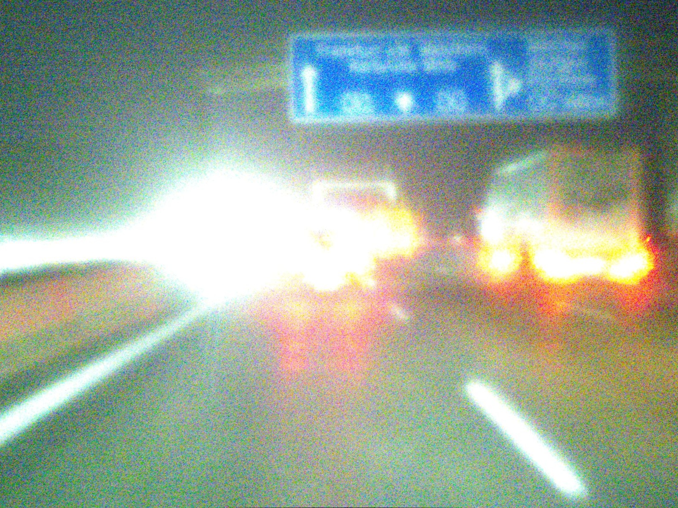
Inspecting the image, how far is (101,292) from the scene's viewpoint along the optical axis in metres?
22.3

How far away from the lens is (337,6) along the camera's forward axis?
188ft

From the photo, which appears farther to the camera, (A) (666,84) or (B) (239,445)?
(A) (666,84)

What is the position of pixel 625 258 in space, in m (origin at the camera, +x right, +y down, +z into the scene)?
(7.68, 0.13, 38.88)

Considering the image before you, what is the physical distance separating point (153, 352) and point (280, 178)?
38.9m

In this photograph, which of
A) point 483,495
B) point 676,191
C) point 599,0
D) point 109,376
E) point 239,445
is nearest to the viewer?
point 483,495

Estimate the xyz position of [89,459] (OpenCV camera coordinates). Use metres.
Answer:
(-1.74, 1.42, 10.11)

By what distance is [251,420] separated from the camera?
12.4 metres

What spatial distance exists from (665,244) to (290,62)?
22732 millimetres

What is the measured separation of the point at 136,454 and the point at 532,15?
4946 cm

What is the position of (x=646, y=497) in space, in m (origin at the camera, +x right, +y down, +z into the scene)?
(1.83, 1.44, 8.67)

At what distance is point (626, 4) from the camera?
188 ft

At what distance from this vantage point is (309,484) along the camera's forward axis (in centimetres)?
886

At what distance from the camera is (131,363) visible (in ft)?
57.6

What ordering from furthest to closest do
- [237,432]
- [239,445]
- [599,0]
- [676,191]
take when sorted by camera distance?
1. [599,0]
2. [676,191]
3. [237,432]
4. [239,445]

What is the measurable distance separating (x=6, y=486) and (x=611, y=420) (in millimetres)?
5420

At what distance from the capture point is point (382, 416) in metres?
12.4

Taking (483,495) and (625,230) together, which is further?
(625,230)

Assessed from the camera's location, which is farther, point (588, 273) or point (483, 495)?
point (588, 273)

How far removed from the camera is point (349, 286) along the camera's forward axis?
31.6 meters

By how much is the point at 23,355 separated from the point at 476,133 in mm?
42832

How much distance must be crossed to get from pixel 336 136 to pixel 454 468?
4851cm

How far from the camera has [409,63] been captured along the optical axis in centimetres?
5773
